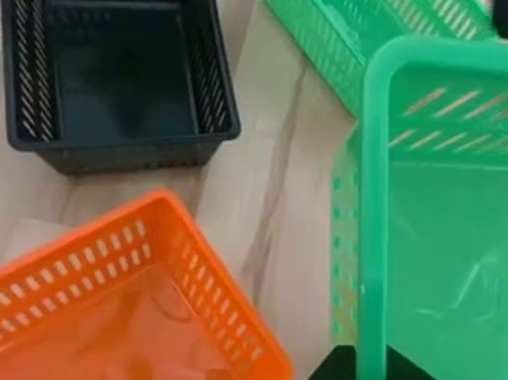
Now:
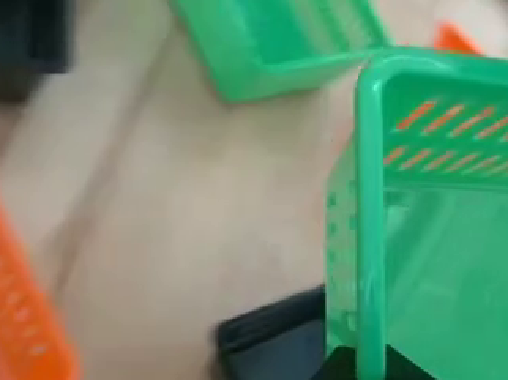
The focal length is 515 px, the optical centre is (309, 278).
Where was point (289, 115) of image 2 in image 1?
hidden
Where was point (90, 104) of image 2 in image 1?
[251, 151]
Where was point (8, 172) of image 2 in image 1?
[204, 220]
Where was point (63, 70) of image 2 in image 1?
[235, 136]
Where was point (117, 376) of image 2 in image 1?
[312, 368]
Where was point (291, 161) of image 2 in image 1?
hidden
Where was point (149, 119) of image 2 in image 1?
[297, 151]
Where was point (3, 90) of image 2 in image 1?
[192, 158]
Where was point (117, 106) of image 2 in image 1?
[271, 147]
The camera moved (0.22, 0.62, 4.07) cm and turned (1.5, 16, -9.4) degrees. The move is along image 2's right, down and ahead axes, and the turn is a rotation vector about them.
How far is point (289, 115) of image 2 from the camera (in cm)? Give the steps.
In image 1: hidden, so can't triangulate
Depth by eye ≈ 33.8 cm
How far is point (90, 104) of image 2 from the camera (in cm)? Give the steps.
In image 1: (251, 151)
Lens distortion: small
With the camera's turn undone = (251, 151) rotated by (-1.5, -16, 9.4) degrees = (121, 137)
Parallax in y = 137 - 104 = 33 px
Pixels from centre = 137 - 278 = -141 px
Depth = (focal length * move down - pixels from centre * move ahead) / parallax = (515 * 0.62 - (-141) * 4.07) / 33 = (319.3 - (-573.87)) / 33 = 893.17 / 33 = 27.1 cm
